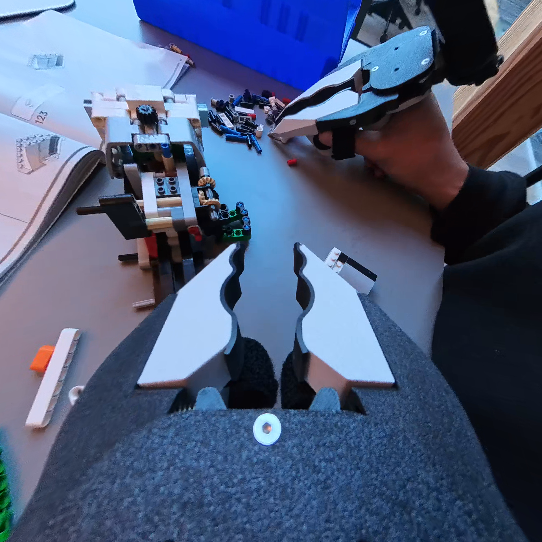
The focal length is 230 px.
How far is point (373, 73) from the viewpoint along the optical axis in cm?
20.6

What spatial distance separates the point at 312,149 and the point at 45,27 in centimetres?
34.2

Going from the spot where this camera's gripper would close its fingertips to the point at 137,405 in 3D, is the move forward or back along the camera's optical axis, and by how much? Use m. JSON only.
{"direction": "back", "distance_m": 0.095}

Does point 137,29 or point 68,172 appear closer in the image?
point 68,172

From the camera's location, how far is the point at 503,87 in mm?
505

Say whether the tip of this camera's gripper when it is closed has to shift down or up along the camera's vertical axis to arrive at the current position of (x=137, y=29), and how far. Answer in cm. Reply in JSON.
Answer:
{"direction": "up", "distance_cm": 31.2}

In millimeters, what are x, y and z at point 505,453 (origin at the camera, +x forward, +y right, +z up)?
(150, 154, -120)

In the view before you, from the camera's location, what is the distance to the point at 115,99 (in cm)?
16.2

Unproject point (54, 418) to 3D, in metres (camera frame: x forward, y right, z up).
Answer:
(0.136, -0.130, -0.088)

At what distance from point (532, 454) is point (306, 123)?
1.009 feet

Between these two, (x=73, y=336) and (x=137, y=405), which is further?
(x=73, y=336)

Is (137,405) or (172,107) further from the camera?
(172,107)

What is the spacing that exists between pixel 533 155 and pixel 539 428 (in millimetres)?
3151

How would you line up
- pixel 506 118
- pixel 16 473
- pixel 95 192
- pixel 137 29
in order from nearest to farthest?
pixel 16 473 < pixel 95 192 < pixel 137 29 < pixel 506 118

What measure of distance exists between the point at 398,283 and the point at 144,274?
0.23 metres

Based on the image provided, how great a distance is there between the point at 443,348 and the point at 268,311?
16.4 cm

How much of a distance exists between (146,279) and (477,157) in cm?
86.7

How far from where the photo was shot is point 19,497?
121 mm

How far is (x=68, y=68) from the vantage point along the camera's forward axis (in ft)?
0.80

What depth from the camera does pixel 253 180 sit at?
0.24 meters

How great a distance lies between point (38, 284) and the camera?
0.534 ft

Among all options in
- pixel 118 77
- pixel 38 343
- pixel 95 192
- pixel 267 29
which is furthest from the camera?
pixel 267 29

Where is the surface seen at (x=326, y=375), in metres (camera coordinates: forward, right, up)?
(0.067, 0.016, -0.031)

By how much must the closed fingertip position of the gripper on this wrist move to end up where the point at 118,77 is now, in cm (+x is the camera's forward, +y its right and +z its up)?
(10.4, -17.2, 20.4)

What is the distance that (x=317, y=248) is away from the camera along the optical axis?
22.7 cm

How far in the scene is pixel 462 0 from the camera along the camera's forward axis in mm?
147

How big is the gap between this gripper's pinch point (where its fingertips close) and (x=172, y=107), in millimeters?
132
